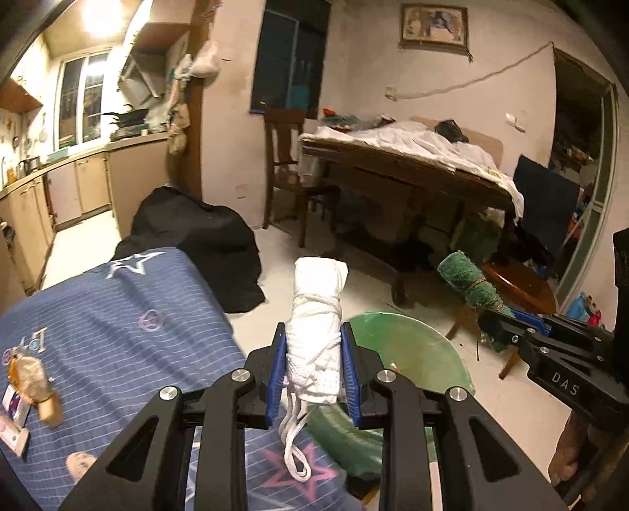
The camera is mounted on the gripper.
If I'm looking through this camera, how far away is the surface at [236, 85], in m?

~1.148 meters

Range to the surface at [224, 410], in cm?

~5.8 centimeters

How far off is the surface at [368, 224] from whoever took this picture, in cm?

~136.9 centimeters

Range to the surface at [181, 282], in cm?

~38.1 centimeters

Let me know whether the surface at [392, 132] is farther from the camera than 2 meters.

no

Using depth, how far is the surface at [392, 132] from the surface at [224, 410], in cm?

~136.5 centimeters

